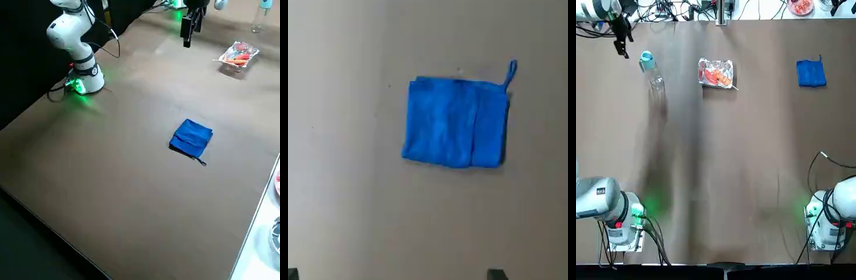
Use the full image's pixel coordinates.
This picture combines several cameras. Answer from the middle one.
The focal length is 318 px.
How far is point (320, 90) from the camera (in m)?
0.557
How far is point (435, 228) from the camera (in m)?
0.587
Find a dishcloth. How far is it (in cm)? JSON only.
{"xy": [456, 121], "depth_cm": 55.3}
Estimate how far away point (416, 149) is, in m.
0.561
